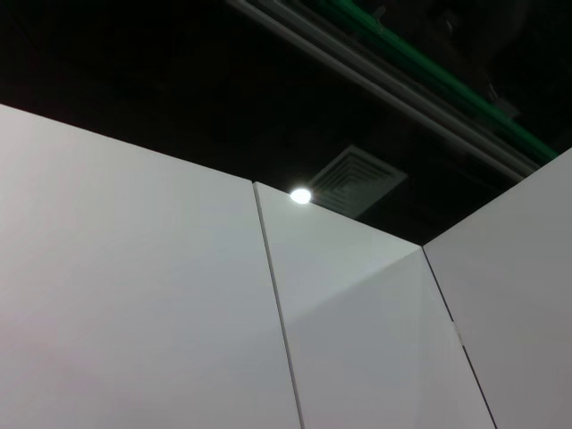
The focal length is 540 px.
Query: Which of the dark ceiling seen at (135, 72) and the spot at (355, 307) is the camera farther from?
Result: The dark ceiling seen at (135, 72) sits farther back.
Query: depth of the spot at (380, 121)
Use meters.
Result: 2.435 m or so.
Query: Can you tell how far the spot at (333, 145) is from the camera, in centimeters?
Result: It's roughly 248.4 cm from the lens.
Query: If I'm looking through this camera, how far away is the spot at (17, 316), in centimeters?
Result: Depth: 45.1 cm.
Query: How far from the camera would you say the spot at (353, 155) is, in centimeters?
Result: 257.3 cm from the camera.
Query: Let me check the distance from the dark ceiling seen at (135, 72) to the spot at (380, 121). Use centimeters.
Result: 108.1 cm or so.
